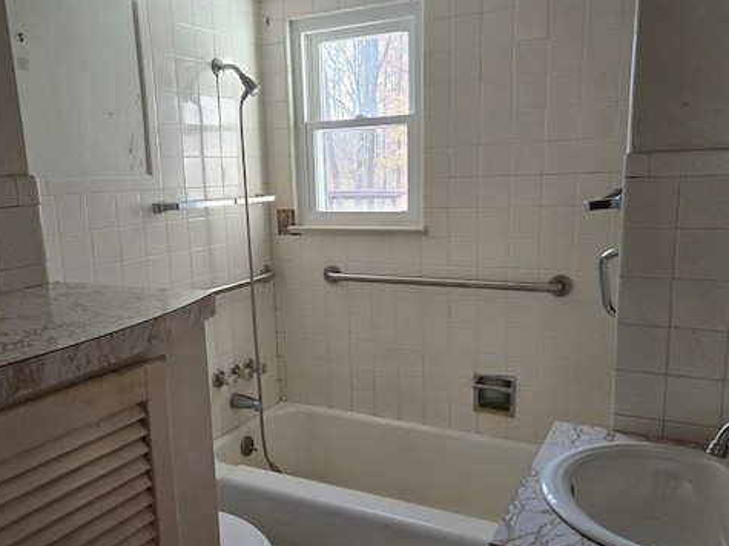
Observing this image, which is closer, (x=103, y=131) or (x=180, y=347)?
(x=180, y=347)

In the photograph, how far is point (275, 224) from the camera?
9.55 ft

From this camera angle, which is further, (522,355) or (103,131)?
(522,355)

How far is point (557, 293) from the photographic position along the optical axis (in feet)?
7.90

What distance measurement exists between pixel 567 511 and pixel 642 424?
0.48 m

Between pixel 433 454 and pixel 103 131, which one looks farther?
pixel 433 454

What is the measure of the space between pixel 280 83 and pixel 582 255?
1485 mm

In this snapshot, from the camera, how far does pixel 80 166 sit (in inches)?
77.2

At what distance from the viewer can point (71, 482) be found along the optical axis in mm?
745

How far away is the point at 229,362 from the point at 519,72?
5.39 ft

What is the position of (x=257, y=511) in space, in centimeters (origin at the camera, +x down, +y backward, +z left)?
(82, -207, 37)

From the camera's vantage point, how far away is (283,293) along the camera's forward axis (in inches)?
116

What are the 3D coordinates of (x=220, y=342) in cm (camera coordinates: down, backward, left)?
(30, -259, 61)

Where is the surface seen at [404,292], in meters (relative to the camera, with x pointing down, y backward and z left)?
(0.09, -2.69, -0.17)

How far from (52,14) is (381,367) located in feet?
6.01

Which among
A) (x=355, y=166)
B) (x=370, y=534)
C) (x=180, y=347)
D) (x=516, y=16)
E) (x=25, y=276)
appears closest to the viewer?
(x=180, y=347)

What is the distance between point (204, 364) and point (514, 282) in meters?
1.71

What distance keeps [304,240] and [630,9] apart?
154 cm

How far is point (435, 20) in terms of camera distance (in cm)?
247

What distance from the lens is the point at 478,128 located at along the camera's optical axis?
8.07 feet

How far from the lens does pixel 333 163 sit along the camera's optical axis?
283 cm

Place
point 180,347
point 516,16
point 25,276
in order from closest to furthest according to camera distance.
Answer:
point 180,347 → point 25,276 → point 516,16

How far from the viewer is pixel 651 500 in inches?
57.2
